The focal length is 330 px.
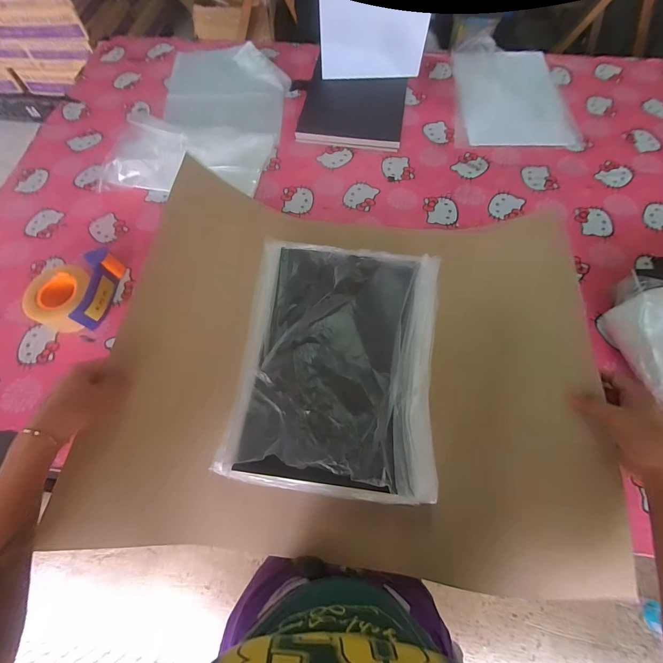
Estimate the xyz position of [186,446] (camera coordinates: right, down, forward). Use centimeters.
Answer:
(-24.0, 19.0, 55.3)

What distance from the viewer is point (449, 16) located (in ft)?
6.148

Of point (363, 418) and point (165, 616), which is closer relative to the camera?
point (363, 418)

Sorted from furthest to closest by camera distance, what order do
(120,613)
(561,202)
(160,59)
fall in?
(120,613) → (160,59) → (561,202)

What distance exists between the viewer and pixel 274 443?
438mm

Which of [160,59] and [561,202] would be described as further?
[160,59]

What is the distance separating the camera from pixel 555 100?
35.10 inches

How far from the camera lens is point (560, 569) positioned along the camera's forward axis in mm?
394

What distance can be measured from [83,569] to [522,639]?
1.598 m

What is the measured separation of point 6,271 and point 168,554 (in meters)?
1.129

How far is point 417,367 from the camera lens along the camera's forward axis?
0.516m

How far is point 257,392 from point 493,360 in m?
0.372

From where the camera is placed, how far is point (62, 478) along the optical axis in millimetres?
394

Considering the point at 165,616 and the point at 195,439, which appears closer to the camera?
the point at 195,439

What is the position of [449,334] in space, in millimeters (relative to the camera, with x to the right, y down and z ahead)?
(209, 5, 590)

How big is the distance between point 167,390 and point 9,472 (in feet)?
0.688

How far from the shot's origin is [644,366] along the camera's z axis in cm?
53.3

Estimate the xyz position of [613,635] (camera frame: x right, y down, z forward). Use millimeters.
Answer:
(989, 1070, 1176)

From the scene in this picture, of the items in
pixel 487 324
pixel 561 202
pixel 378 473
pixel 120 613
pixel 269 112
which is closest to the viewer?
pixel 378 473

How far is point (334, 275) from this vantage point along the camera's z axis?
0.575 meters

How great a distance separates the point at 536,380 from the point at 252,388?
411 mm

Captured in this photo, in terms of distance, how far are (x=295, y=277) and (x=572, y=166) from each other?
0.731 meters

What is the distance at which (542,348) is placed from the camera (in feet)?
1.556
